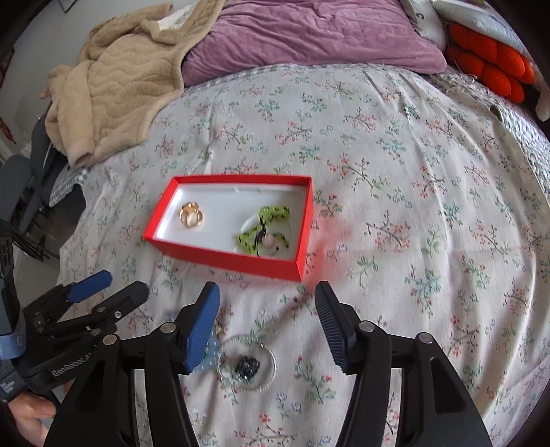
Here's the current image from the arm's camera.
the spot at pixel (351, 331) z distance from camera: 72 millimetres
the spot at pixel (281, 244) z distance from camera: 197 millimetres
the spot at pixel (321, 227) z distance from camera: 240 millimetres
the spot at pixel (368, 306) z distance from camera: 177 millimetres
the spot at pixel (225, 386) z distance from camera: 172 millimetres
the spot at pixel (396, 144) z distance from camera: 256 millimetres
